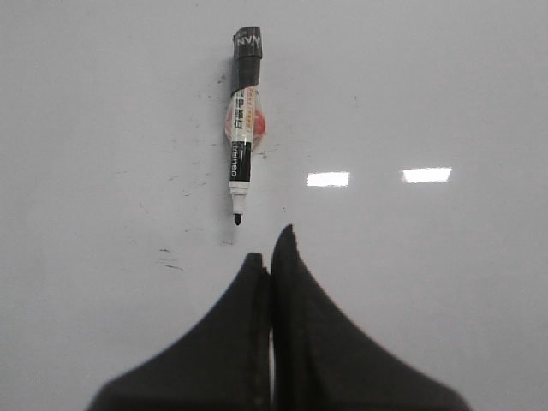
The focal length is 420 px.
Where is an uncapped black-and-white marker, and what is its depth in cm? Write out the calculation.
Position in the image: (241, 120)
Endpoints: (240, 221), (248, 27)
Apparent span = √((248 − 240)² + (221 − 27)²) = 194 px
True span ≈ 13.7 cm
Depth = focal length × true span ÷ apparent span = 420 × 13.7 ÷ 194 = 29.7 cm
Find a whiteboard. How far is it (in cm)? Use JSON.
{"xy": [428, 86], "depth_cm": 31.9}
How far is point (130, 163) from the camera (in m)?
0.32
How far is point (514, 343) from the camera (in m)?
0.30
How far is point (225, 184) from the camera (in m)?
0.32
